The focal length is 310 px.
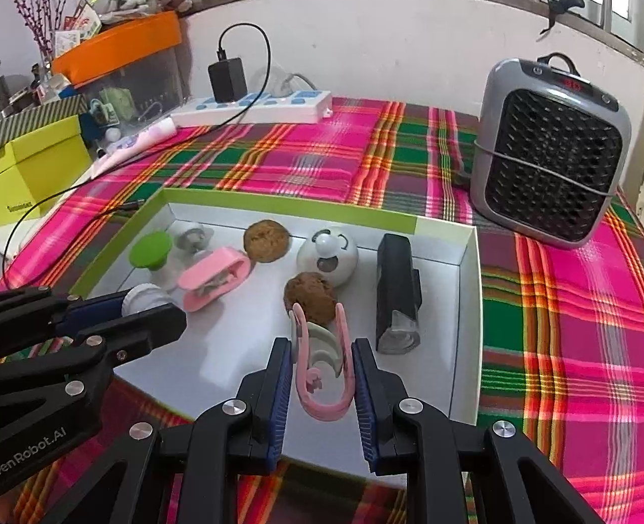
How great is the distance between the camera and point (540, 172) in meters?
0.165

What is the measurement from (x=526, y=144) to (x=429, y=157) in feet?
0.466

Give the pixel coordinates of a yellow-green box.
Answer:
[28,174]

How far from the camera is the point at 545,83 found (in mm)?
130

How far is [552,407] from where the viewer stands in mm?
120

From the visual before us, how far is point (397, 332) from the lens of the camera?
138mm

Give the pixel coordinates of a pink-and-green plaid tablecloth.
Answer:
(586,314)

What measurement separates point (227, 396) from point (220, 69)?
1.376ft

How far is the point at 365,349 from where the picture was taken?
10.8 cm

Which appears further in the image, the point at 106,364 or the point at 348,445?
the point at 348,445

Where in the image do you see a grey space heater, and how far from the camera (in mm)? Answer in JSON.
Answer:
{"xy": [551, 154], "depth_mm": 154}

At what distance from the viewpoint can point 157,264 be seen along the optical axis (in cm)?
17.9

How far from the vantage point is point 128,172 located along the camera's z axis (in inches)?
13.29

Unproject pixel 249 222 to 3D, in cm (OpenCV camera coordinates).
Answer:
(-5.3, -3.0, 22.2)

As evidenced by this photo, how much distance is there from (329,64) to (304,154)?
0.899 feet

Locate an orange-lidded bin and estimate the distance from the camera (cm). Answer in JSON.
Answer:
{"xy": [118, 46], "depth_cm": 32.9}

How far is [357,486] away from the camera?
0.362 ft

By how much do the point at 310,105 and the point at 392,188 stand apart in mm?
182

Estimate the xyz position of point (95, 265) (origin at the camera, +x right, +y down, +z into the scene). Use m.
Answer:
(-0.158, 0.002, 0.174)

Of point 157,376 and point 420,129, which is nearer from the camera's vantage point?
point 157,376

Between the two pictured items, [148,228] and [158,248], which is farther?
[148,228]
